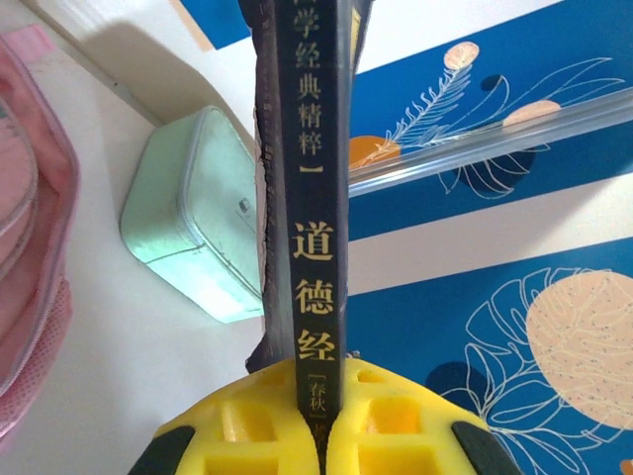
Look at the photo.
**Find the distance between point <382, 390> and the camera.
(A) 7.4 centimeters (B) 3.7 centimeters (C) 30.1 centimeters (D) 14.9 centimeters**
(A) 7.4 centimeters

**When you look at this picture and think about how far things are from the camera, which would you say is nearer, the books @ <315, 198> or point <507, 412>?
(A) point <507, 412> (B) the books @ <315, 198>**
(B) the books @ <315, 198>

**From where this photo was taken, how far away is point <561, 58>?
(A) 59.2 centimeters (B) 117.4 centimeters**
(A) 59.2 centimeters

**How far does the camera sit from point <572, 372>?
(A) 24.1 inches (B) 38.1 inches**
(A) 24.1 inches

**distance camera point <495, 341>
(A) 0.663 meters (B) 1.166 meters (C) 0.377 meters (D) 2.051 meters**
(A) 0.663 meters

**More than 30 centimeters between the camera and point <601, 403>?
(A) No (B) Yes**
(B) Yes

